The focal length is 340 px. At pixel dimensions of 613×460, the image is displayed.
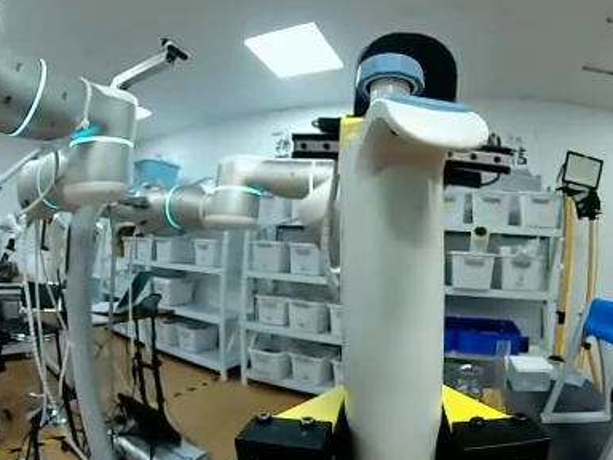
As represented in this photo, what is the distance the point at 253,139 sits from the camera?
355.4 centimetres

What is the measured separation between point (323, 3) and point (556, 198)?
1.959m

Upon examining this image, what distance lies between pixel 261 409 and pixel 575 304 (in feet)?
8.336

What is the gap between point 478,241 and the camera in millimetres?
1814

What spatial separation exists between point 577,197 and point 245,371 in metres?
2.839

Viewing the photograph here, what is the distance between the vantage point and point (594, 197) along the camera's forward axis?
62.08 inches

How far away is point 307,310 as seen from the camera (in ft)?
7.947

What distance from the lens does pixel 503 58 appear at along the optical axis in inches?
75.39

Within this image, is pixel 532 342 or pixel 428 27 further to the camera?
pixel 532 342

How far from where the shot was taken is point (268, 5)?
6.083 ft

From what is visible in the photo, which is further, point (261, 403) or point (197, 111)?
point (197, 111)

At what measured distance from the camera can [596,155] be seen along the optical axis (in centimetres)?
199.8

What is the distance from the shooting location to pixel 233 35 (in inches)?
86.96

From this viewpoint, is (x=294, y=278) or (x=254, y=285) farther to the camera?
(x=254, y=285)

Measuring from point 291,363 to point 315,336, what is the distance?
38.6 cm

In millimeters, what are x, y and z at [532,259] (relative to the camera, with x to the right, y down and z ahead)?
(1371, 160, 1726)

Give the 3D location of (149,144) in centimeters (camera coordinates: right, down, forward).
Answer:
(-238.6, -127.3, 451.5)
